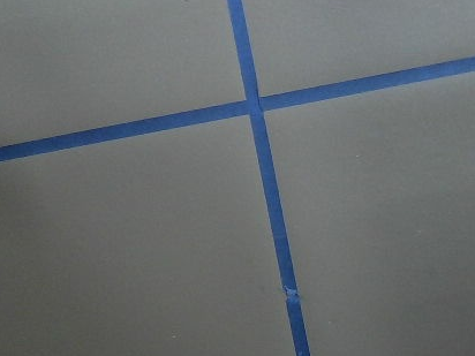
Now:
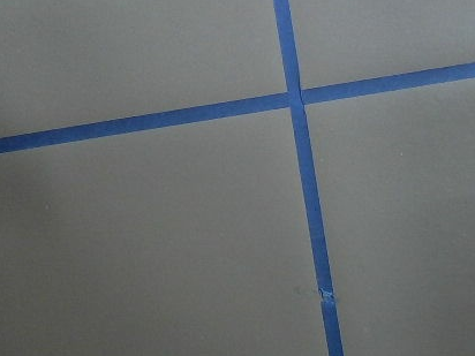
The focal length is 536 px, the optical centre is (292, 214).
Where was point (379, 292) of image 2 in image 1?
[341, 287]
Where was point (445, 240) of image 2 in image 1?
[402, 236]
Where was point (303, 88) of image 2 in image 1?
[261, 95]
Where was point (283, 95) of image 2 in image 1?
[242, 102]
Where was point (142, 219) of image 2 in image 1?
[113, 224]
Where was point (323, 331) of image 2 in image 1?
[288, 326]
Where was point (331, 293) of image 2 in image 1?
[295, 290]
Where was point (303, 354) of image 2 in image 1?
[270, 349]
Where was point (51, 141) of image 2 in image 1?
[26, 153]
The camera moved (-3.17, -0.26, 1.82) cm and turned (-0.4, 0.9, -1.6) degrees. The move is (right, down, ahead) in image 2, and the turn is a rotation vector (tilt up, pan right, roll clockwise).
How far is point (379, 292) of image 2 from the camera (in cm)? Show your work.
In image 1: (341, 287)
Lens distortion: small
Corrected for the turn = (341, 287) rotated by (0.4, -0.9, 1.6) degrees = (330, 284)
Disparity in x = 330 − 379 = -49 px
Pixels from centre = 330 − 292 = 38 px
Depth = (focal length × move right − pixels from centre × move ahead) / disparity = (536 × (-3.17) − 38 × 1.82) / (-49) = (-1699.12 − 69.16) / (-49) = -1768.28 / (-49) = 36.1 cm
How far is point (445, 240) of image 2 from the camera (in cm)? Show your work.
In image 1: (402, 236)
Lens distortion: small
Corrected for the turn = (402, 236) rotated by (0.4, -0.9, 1.6) degrees = (393, 235)
Disparity in x = 393 − 445 = -52 px
Pixels from centre = 393 − 292 = 101 px
Depth = (focal length × move right − pixels from centre × move ahead) / disparity = (536 × (-3.17) − 101 × 1.82) / (-52) = (-1699.12 − 183.82) / (-52) = -1882.94 / (-52) = 36.2 cm
